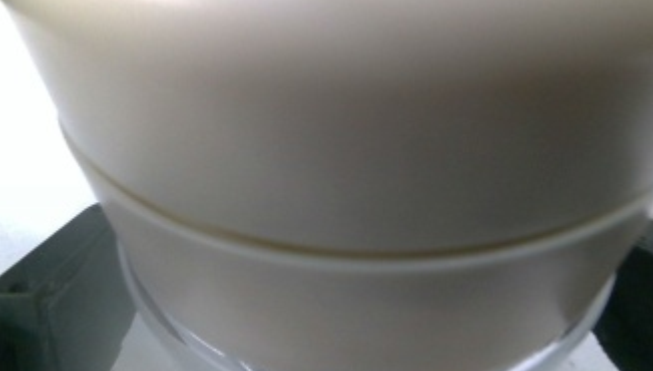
1. what is distance of the surface at (99, 335) to the camera
Depth: 7.0 centimetres.
2. what is distance of the surface at (173, 299) to the camera
That's 6.7 centimetres.
3. What is the distance between the camera and the surface at (417, 359)?
Somewhere near 6.3 centimetres.
4. The surface at (179, 305) or the surface at (151, 351), farther from camera?
The surface at (151, 351) is deeper.
5. Along the viewing direction, how far away is the surface at (277, 307)?
I'd say 5.7 centimetres.
